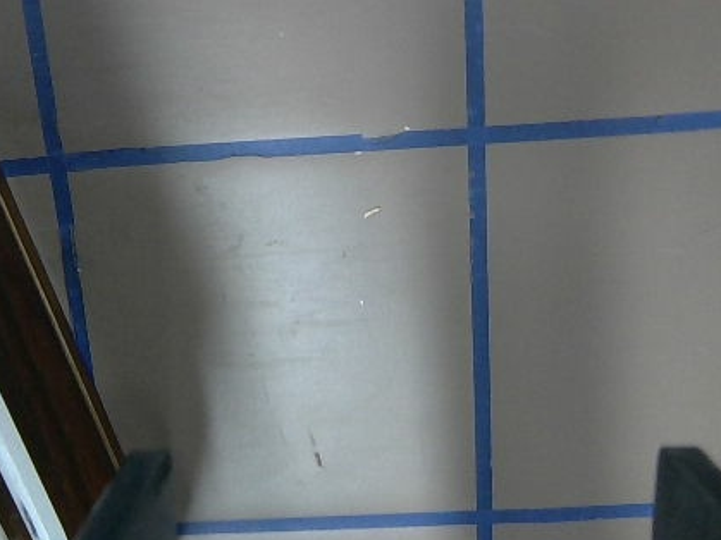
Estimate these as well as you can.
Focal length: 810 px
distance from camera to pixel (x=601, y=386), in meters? ~0.480 meters
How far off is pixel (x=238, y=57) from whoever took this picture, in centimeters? ~44.0 centimeters
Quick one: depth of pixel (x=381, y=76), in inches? ~17.3 inches
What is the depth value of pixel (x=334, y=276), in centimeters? ~46.7 centimeters
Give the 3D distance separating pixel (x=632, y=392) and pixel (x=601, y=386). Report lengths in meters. ~0.019 meters
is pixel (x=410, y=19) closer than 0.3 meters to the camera no
